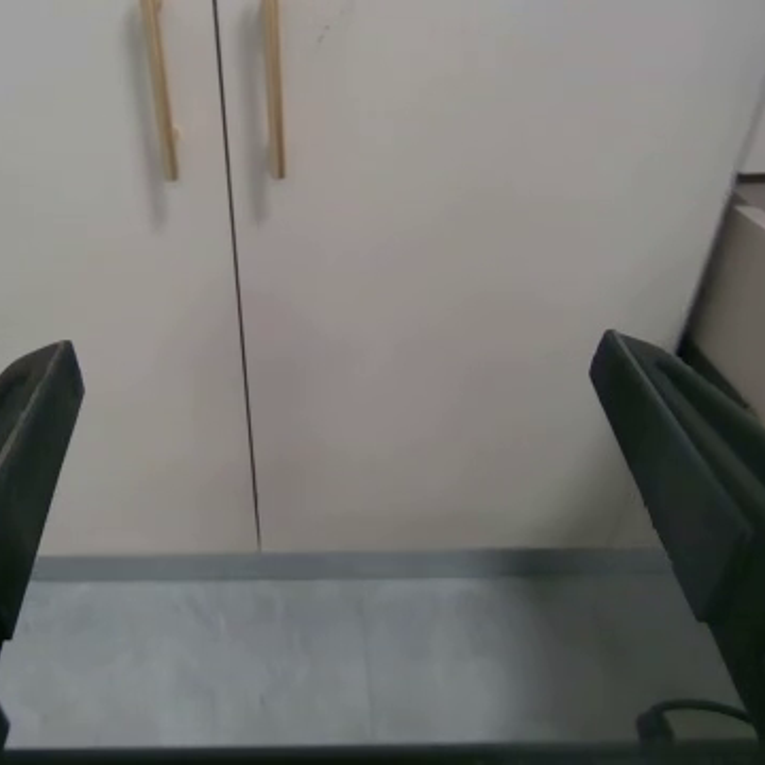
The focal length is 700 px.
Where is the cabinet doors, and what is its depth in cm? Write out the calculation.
Pixel: (460, 258)
Endpoints: (241, 275), (700, 275)
Apparent span = 700 − 241 = 459 px
Physical span ≈ 41.5 cm
Depth = focal length × physical span ÷ apparent span = 700 × 41.5 ÷ 459 = 63.3 cm
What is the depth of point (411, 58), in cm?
50.6
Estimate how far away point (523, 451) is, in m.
0.75
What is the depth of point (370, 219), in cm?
58.3
